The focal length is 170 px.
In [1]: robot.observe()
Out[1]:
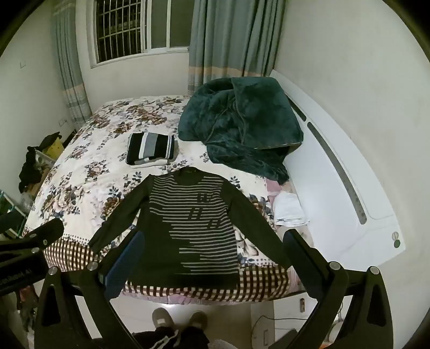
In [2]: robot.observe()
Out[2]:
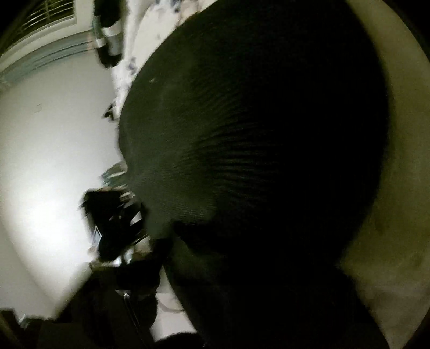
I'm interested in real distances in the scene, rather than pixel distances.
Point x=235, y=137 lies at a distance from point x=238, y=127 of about 0.4 cm.
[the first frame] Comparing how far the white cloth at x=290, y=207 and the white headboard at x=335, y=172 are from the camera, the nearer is the white headboard.
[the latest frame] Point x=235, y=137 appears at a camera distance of 6.4 cm.
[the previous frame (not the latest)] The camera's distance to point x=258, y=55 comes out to 129.4 cm.
